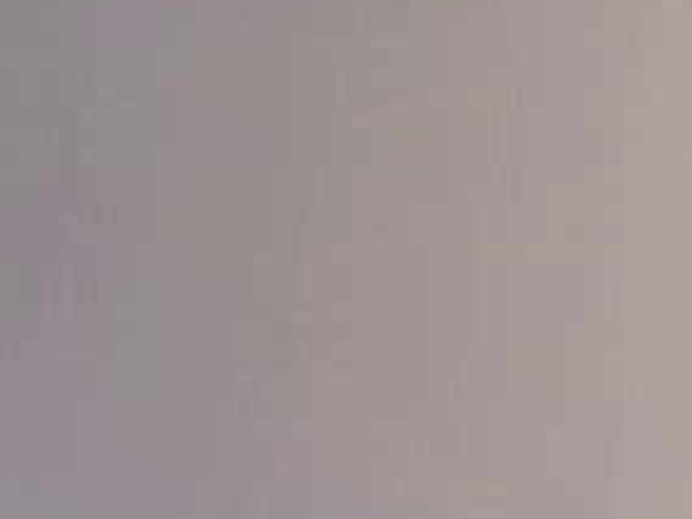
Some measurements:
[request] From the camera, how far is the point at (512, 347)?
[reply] 0.549 meters
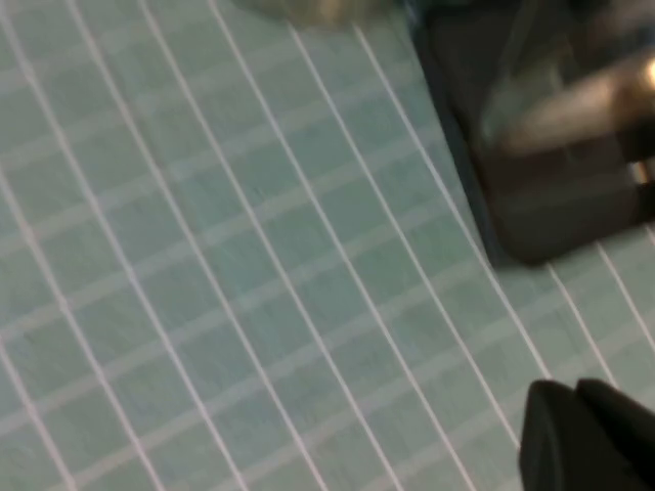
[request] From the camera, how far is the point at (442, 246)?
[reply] 0.409 meters
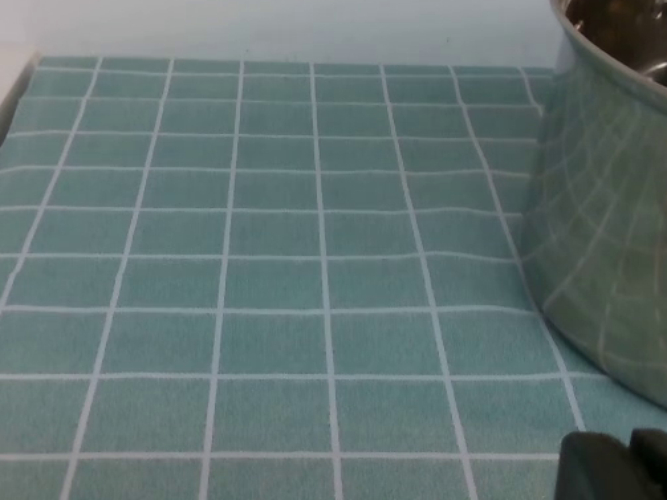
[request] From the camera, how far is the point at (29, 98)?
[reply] 0.533 meters
